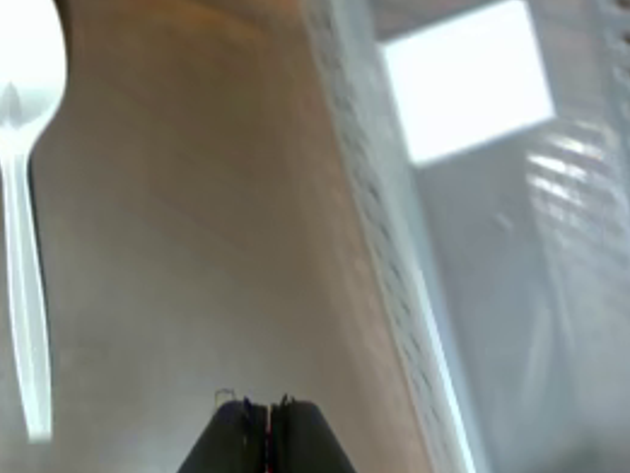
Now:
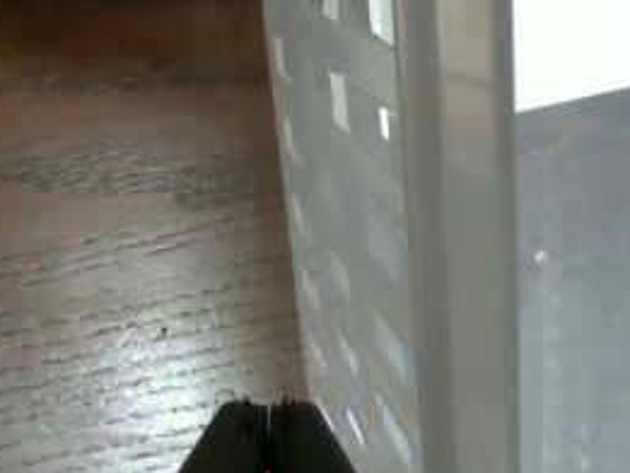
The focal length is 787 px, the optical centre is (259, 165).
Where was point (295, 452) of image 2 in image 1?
on the gripper
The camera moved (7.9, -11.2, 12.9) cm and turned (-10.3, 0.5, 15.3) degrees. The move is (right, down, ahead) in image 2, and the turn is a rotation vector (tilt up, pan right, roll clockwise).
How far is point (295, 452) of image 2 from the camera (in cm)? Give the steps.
In image 1: it moves with the camera, so can't triangulate
Estimated depth ≈ 7.6 cm
